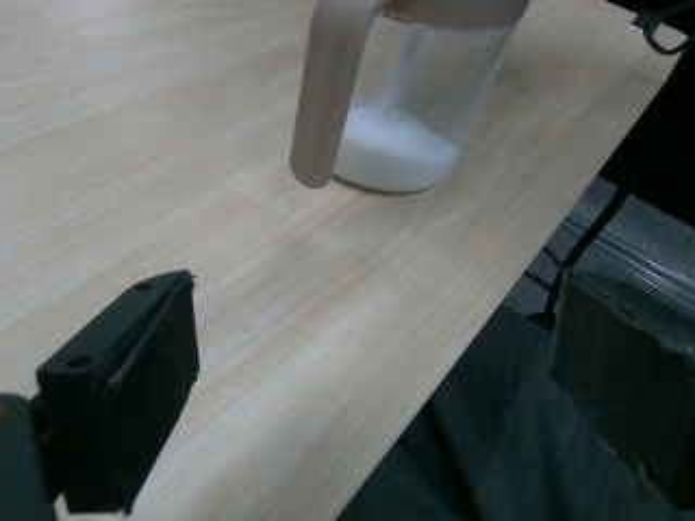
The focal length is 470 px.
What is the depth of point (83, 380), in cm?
6.0
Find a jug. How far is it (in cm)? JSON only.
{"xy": [385, 116], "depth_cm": 18.2}
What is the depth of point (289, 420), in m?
0.14
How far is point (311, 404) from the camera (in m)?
0.14
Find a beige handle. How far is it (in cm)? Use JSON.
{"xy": [318, 129], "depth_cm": 15.6}
